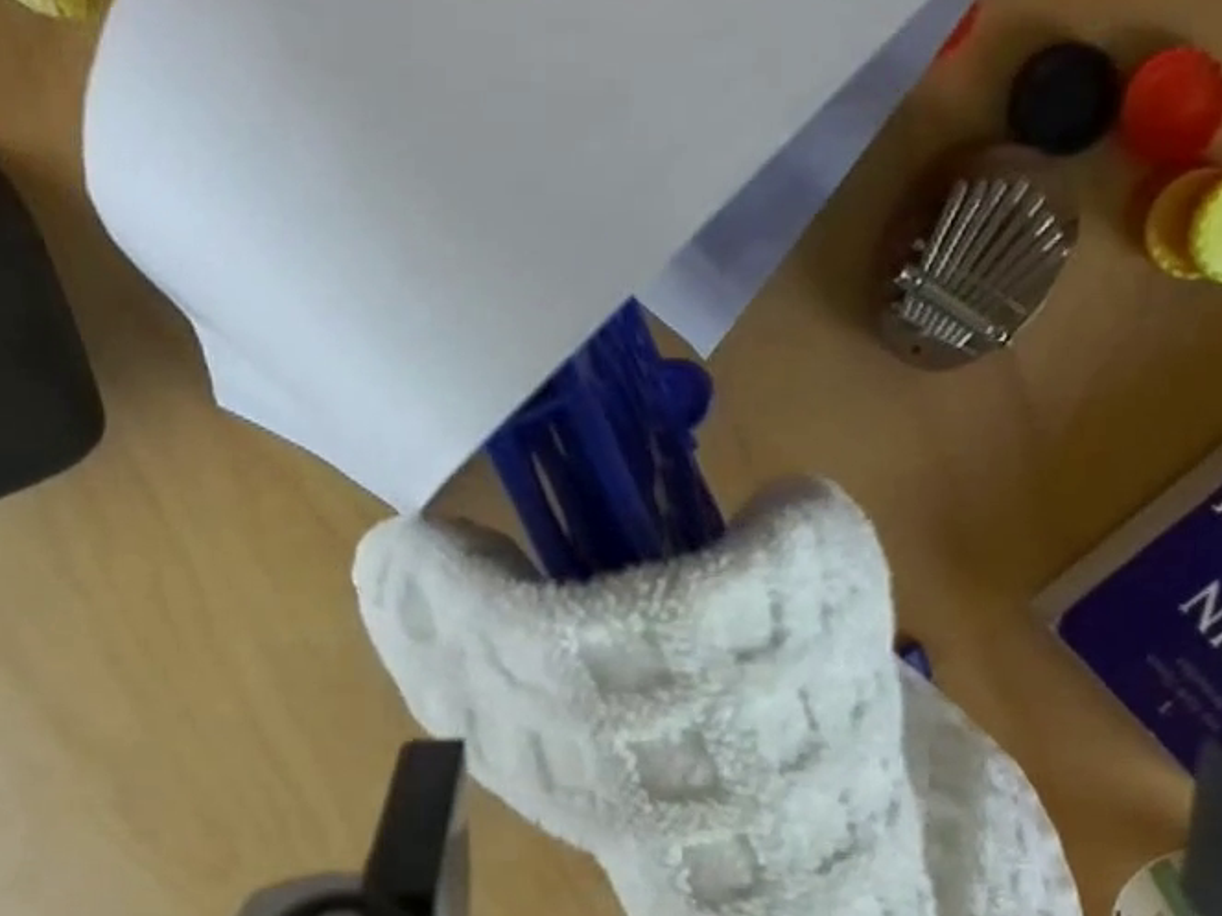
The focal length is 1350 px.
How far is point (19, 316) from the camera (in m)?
0.397
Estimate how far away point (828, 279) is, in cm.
41.6
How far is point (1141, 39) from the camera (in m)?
0.390
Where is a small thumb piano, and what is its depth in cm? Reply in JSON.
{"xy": [979, 258], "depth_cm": 39.1}
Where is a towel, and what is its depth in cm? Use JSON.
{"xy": [723, 811], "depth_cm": 20.3}
